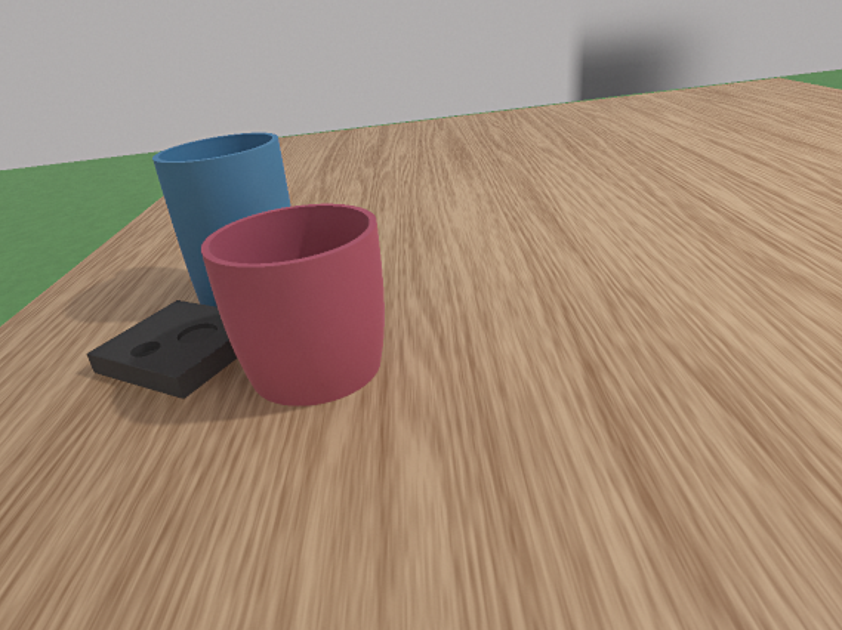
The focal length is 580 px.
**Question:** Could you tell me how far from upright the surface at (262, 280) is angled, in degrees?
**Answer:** 0

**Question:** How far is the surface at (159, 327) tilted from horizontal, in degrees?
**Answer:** 0

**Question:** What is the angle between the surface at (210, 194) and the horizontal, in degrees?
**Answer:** 90

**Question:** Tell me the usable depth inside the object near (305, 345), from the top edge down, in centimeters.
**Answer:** 7

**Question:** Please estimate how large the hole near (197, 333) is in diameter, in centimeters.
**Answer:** 2

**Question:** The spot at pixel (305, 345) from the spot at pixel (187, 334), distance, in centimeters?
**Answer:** 12

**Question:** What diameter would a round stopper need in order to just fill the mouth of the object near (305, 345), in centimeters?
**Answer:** 8

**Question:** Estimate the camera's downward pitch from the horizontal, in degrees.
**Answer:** 28

